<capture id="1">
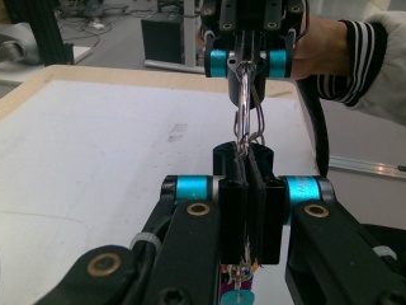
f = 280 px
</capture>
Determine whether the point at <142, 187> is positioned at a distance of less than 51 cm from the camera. Yes.
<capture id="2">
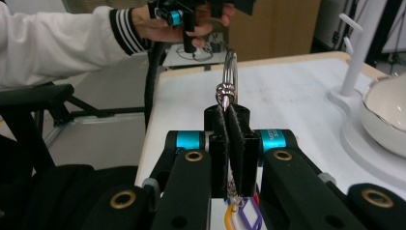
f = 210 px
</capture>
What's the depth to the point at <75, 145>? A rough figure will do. 132 cm.
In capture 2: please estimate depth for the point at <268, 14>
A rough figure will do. 188 cm.
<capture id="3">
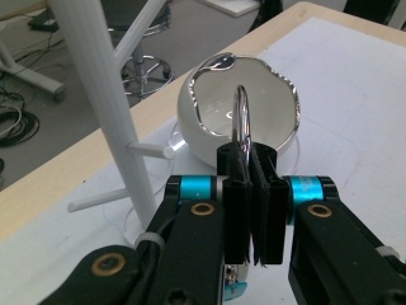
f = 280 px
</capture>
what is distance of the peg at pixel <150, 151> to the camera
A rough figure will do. 17 cm.
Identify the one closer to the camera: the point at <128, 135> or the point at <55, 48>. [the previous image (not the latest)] The point at <55, 48>.
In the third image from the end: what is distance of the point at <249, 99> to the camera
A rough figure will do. 14 cm.
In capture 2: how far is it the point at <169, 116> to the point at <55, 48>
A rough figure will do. 24 cm.
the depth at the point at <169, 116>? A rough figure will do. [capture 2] 44 cm.
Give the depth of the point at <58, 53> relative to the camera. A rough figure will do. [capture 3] 173 cm.
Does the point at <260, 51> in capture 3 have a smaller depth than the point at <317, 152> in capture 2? No.
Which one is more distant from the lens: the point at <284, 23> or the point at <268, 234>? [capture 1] The point at <284, 23>.
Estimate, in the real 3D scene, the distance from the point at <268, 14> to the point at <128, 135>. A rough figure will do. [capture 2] 157 cm.
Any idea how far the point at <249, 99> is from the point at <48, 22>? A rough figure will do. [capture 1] 139 cm.
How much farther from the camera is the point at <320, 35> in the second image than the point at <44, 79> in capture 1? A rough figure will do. 169 cm.
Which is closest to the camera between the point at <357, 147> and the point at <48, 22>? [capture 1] The point at <48, 22>.
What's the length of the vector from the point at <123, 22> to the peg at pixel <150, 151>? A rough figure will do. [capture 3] 100 cm.
